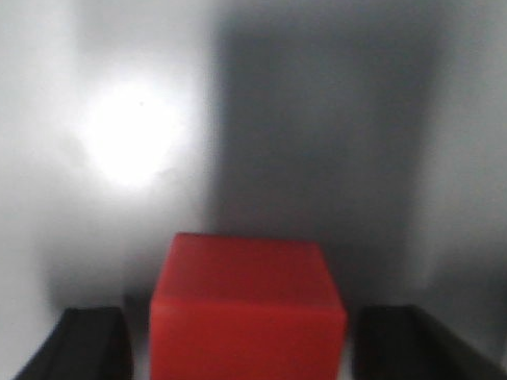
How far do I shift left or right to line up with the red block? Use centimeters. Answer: right by 0.2
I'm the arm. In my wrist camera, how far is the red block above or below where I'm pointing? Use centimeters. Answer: up by 1.8
